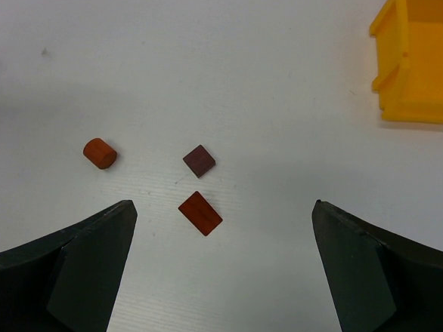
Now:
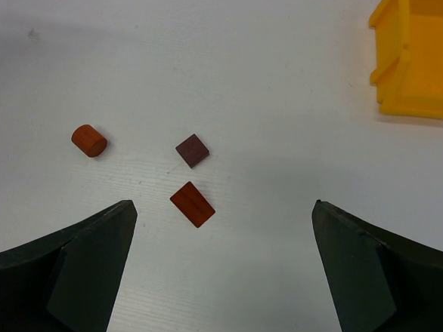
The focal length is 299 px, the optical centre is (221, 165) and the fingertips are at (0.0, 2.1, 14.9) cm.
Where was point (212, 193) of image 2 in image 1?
[219, 202]
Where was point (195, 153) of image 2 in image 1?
[202, 163]
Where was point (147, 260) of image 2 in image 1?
[157, 269]
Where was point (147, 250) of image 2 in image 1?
[157, 259]
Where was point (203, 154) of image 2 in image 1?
[210, 164]
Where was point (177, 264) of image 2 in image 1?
[186, 272]
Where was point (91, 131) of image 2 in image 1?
[102, 144]
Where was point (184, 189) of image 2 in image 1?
[191, 199]
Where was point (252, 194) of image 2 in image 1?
[258, 201]
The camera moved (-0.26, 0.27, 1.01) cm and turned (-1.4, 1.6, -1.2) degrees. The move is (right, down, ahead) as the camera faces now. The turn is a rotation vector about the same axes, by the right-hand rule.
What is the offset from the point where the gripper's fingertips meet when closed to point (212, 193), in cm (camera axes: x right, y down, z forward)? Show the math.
Match in image 1: (219, 202)
Lens distortion: small
Without the rotation = (219, 202) rotated by (1.4, -1.6, 1.2) degrees = (210, 194)
Parallax in x = 210 - 212 = -2 px, too small to triangulate
Estimated depth ≈ 35.8 cm
Right of the camera = (x - centre x) * depth / focal length = (212 - 221) * 35.8 / 299 = -1.1 cm
Down from the camera = (y - centre y) * depth / focal length = (193 - 165) * 35.8 / 299 = 3.4 cm
Offset = (right, down, depth) - fingertips = (-1.1, 3.4, 35.8) - (0.0, 2.1, 14.9) = (-1.1, 1.3, 20.9) cm
If I closed now, would that point be between the fingertips? no
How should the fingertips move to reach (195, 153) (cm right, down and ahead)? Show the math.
Match in image 1: (202, 163)
Lens distortion: small
Without the rotation = (202, 163) rotated by (1.4, -1.6, 1.2) degrees = (194, 155)
Parallax in y = 155 - 153 = 2 px, too small to triangulate
Estimated depth ≈ 35.5 cm
Right of the camera = (x - centre x) * depth / focal length = (195 - 221) * 35.5 / 299 = -3.1 cm
Down from the camera = (y - centre y) * depth / focal length = (153 - 165) * 35.5 / 299 = -1.4 cm
Offset = (right, down, depth) - fingertips = (-3.1, -1.4, 35.5) - (0.0, 2.1, 14.9) = (-3.1, -3.5, 20.6) cm
If I closed now, would that point be between the fingertips? no
